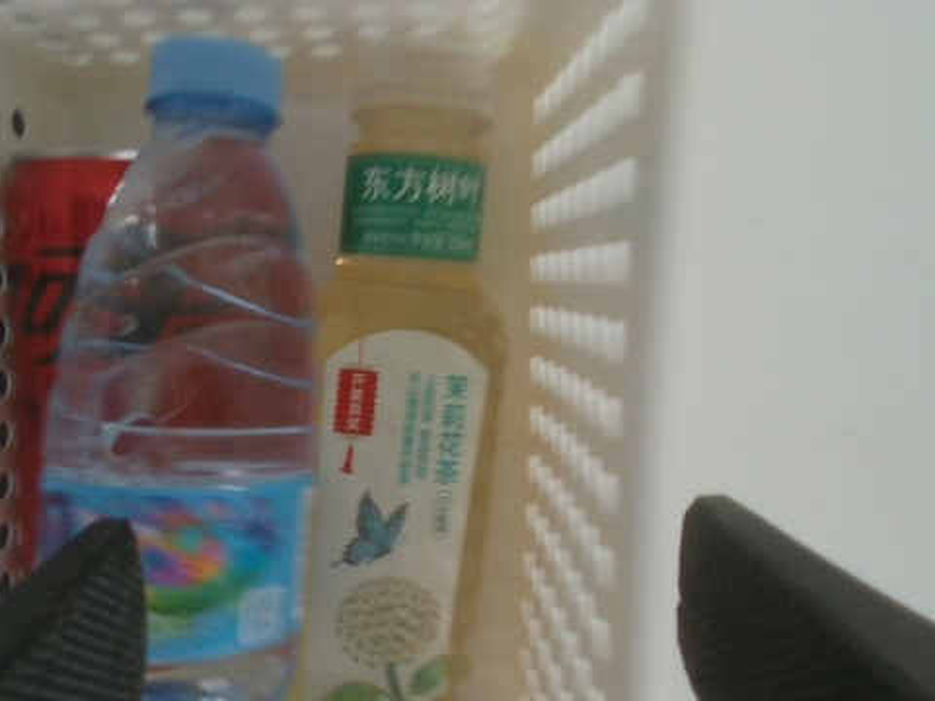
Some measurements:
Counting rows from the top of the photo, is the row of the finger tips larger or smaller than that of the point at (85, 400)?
The row number is larger for the finger tips.

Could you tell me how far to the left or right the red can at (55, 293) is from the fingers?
For the red can at (55, 293): 9.5 centimeters to the left.

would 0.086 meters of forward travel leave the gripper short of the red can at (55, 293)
Yes

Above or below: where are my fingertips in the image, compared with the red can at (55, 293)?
In the image, the fingertips are below the red can at (55, 293).

